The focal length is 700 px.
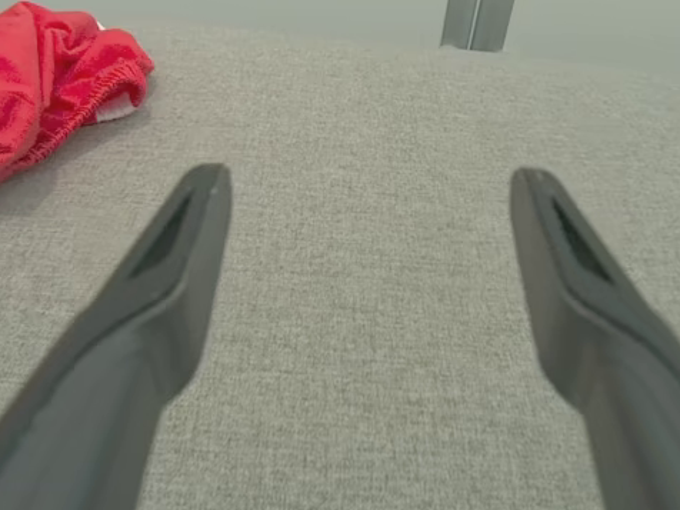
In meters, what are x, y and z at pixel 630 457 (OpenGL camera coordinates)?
(0.028, -0.019, -0.069)

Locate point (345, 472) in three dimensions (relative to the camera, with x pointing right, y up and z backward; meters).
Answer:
(0.002, -0.062, -0.213)

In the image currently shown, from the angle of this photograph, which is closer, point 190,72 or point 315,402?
point 315,402

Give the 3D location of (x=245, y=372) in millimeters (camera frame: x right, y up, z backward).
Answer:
(-30, -37, -234)

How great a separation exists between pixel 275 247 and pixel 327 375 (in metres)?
0.062

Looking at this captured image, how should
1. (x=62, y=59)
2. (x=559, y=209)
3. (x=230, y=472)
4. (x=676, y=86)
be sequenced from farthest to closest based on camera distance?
(x=676, y=86) > (x=62, y=59) > (x=230, y=472) > (x=559, y=209)

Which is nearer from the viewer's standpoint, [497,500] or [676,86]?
[497,500]

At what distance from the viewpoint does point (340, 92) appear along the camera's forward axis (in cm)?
37.9

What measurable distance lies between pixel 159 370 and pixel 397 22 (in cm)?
72.7

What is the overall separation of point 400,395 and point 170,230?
0.504 feet

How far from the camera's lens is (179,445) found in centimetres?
21.5

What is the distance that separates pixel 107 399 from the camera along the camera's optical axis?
0.238ft

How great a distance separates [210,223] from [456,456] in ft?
0.494

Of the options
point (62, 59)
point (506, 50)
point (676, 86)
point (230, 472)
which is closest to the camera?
point (230, 472)

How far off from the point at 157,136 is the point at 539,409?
0.210 meters

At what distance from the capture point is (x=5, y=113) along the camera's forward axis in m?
0.267

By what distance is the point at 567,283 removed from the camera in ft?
0.270

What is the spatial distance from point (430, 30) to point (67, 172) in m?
0.547

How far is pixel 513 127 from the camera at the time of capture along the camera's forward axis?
36.2cm

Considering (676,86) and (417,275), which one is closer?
(417,275)

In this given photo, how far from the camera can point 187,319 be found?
3.35 inches

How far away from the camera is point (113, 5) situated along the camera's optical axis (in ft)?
2.455

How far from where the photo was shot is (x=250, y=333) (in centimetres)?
24.5
